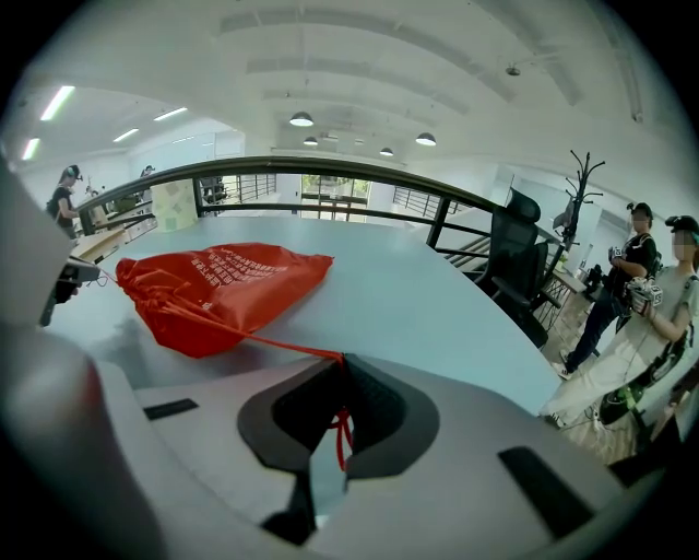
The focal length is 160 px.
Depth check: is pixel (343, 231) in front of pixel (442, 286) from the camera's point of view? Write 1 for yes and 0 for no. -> 0
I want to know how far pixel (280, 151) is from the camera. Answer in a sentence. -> From where the picture was taken, pixel (280, 151) is about 4.984 m away.
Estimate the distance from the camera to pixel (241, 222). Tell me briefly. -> In camera coordinates, pixel (241, 222) has a depth of 0.553 m.
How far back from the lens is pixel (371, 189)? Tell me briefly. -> The camera is separated from pixel (371, 189) by 5.962 m.
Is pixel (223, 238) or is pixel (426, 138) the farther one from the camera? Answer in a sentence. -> When pixel (223, 238) and pixel (426, 138) are compared by camera distance, the farther is pixel (426, 138).
